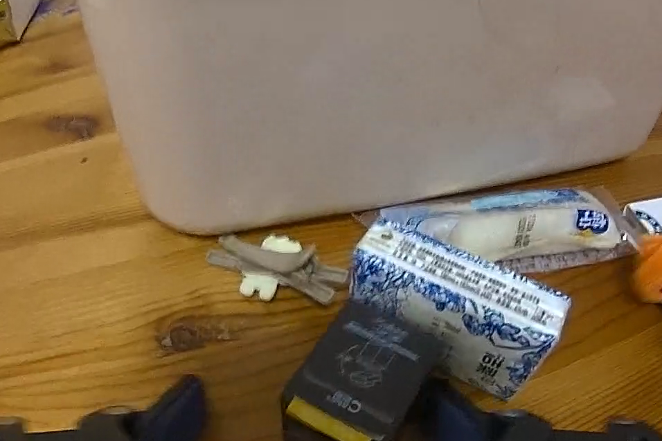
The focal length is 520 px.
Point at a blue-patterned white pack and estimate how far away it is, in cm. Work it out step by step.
Location: (462, 310)
Endpoints: (351, 265), (549, 353)
Span in pixels = sqrt((549 - 351)^2 + (353 - 265)^2) = 217 px
Physical span: about 6.2 cm
Distance from the camera = focal length * physical span / span in pixels = 520 * 6.2 / 217 = 14.9 cm
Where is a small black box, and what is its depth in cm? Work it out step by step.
Location: (358, 393)
Endpoints: (302, 365), (405, 422)
Span in pixels = sqrt((405 - 302)^2 + (422 - 365)^2) = 118 px
Physical span: about 3.0 cm
Distance from the camera = focal length * physical span / span in pixels = 520 * 3.0 / 118 = 13.2 cm
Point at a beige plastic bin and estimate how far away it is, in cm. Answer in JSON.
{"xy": [386, 54], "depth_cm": 14.7}
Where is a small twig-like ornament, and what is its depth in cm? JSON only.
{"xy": [275, 268], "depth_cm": 19.3}
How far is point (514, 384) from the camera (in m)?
0.151
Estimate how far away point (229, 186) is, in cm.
18.1
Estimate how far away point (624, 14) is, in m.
0.153
